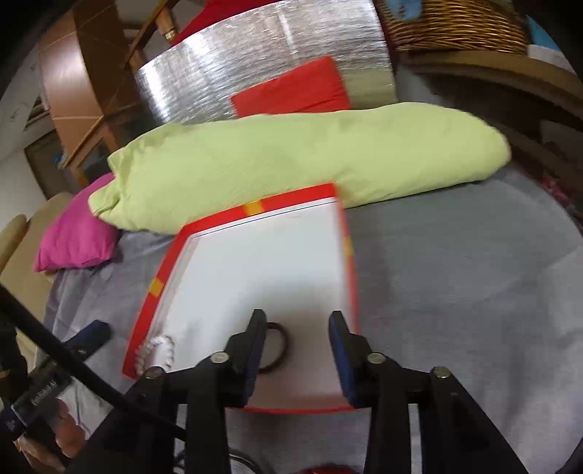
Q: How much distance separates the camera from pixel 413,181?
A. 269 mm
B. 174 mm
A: A
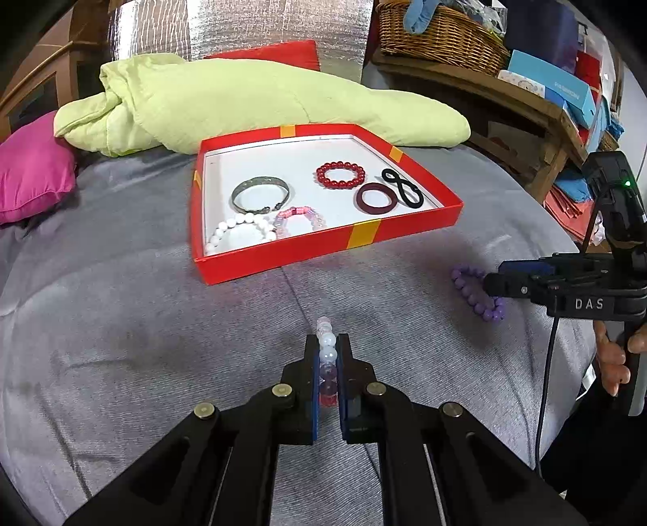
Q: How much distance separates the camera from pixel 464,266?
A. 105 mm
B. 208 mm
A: B
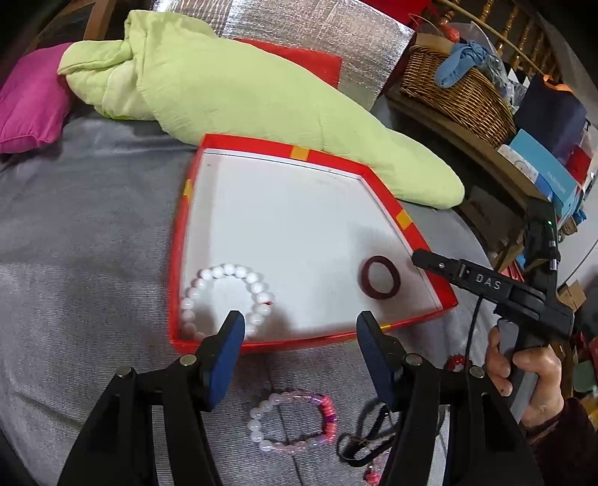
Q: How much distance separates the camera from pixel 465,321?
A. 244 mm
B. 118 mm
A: A
